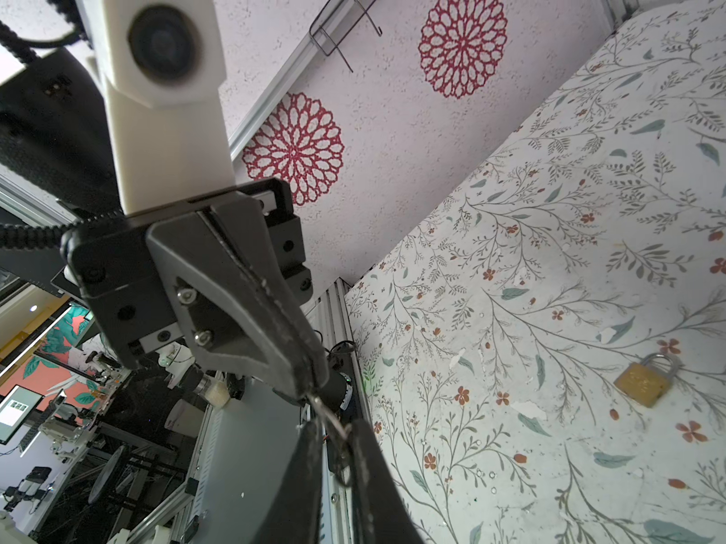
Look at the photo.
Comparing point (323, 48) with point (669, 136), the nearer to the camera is point (669, 136).
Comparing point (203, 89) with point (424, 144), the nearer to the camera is point (203, 89).
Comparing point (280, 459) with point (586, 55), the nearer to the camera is point (280, 459).
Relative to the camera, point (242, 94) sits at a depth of 541 millimeters.
